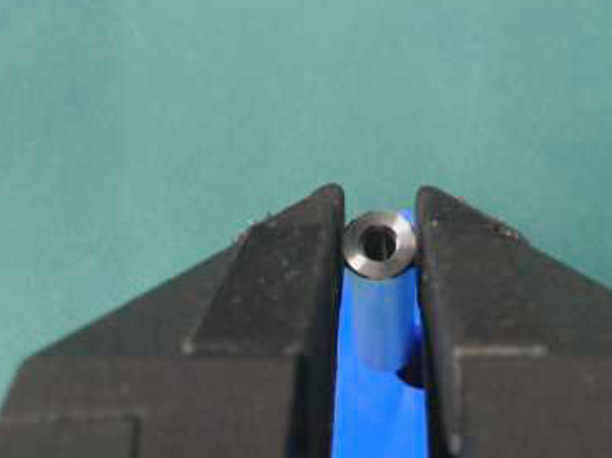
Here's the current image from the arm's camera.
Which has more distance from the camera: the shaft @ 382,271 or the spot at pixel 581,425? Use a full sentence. Of the pair the spot at pixel 581,425 and the shaft @ 382,271, the one farther out is the shaft @ 382,271.
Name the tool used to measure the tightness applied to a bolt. A torque wrench
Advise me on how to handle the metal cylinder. Grip it evenly on opposite sides and keep it upright so it doesn't tilt or slip.
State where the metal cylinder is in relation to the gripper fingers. The metal cylinder is between the two dark gripper fingers.
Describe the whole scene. Two dark gripper fingers reach in from the bottom of the view, with a silvery metal cylinder between them. The cylinder has a hole in its end, and a bright blue object lies behind it. The background is a plain green surface.
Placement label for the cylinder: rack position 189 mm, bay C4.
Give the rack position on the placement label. 189 mm
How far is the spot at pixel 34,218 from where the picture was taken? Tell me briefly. The spot at pixel 34,218 sits 28 cm from the camera.
